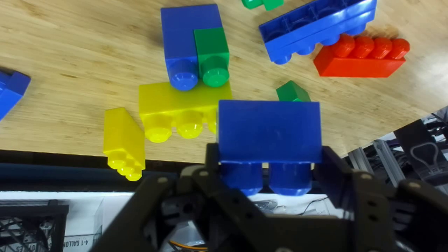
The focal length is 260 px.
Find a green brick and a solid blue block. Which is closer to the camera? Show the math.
Green brick: at (212, 48), depth: about 24.9 cm
Solid blue block: at (268, 130), depth: about 15.4 cm
Depths: 15.4 < 24.9
Closer to the camera: solid blue block
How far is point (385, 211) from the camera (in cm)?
9.1
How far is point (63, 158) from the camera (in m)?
0.603
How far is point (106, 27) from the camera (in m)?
0.287
